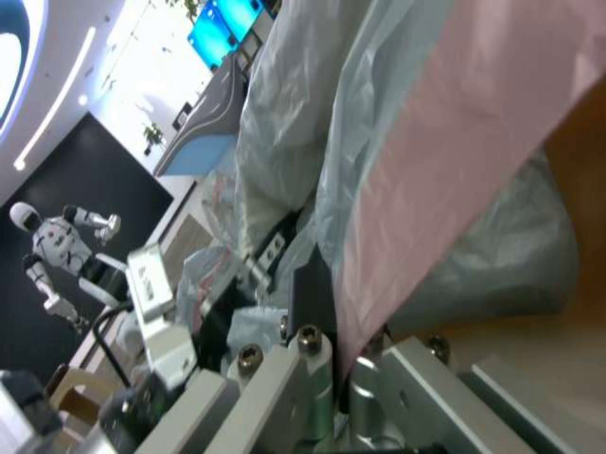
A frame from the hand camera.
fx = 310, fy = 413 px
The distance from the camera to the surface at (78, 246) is 2.2 meters.
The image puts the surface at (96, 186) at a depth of 4.5 meters.
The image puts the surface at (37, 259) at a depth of 2.1 meters.
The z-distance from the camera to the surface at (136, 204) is 4.8 meters.
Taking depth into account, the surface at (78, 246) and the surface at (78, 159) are 2.9 meters apart.
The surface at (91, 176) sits 4.5 meters from the camera.
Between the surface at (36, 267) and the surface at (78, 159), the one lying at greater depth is the surface at (78, 159).
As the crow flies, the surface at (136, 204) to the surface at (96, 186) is 0.6 meters.
